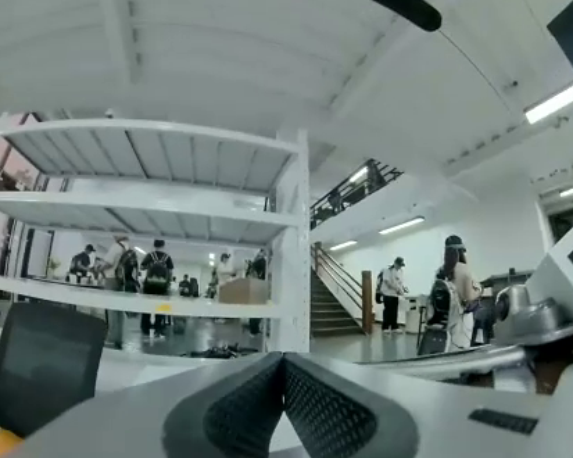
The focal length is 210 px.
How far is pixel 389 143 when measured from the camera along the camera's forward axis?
7.181 ft

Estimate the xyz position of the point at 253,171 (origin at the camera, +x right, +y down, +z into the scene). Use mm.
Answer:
(-207, -364, 1293)

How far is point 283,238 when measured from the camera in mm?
1157

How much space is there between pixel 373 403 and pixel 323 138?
2.193 m

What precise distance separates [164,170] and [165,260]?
213.1 centimetres

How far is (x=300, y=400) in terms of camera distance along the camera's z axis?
0.077 meters

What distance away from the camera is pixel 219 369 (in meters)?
0.078

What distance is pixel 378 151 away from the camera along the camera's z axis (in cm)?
213.6

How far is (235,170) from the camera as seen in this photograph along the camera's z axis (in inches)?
50.44

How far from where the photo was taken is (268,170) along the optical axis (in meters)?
1.280

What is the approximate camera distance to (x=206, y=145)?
1.040 m

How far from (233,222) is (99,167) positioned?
3.622 ft

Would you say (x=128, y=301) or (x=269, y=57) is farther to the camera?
(x=269, y=57)

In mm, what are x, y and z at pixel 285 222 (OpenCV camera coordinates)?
(-6, -29, 937)

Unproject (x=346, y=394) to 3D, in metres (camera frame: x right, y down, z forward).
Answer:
(0.021, 0.056, 0.057)

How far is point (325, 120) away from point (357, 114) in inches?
14.77

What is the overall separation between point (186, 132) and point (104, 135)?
1.607 ft

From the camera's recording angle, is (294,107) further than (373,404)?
Yes

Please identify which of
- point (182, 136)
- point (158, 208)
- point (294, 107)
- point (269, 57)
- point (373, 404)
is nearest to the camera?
point (373, 404)

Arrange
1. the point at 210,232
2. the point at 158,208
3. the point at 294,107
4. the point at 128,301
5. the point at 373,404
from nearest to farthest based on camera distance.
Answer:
the point at 373,404
the point at 128,301
the point at 158,208
the point at 210,232
the point at 294,107

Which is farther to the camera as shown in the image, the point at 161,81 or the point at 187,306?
the point at 161,81

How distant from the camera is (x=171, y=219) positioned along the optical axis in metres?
0.981

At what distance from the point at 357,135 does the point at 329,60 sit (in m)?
0.804
